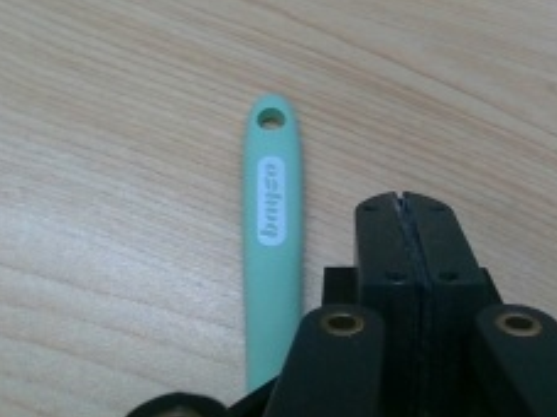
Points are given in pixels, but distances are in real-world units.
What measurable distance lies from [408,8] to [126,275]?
11.6 cm

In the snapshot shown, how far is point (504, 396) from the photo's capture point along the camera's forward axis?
0.059 m

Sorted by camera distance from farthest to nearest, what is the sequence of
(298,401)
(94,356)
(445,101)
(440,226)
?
(445,101) → (94,356) → (440,226) → (298,401)

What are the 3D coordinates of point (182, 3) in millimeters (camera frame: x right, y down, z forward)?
(-29, -64, 170)

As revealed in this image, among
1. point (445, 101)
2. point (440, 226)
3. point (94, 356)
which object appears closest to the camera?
point (440, 226)

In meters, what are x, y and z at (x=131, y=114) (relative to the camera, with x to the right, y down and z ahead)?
(-0.040, -0.026, 0.155)

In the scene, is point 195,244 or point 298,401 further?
point 195,244

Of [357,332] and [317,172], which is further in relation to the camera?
[317,172]

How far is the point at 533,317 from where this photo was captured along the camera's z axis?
2.70 inches

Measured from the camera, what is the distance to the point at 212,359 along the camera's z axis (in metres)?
0.127

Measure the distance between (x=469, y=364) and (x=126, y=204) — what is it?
9.9 centimetres

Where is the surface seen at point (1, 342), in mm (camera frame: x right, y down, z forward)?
(-62, 30, 131)

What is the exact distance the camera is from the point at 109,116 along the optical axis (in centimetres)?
15.5

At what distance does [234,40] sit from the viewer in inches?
6.44

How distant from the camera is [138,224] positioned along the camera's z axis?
0.463ft

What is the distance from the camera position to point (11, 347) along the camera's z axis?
5.15 inches

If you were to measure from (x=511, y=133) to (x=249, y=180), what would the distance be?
0.250 ft

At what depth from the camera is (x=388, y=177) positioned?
14.3cm

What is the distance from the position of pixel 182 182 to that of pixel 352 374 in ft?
0.307

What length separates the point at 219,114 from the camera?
0.153 meters

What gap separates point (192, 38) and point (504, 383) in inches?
5.41

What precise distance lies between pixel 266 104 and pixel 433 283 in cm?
8.7
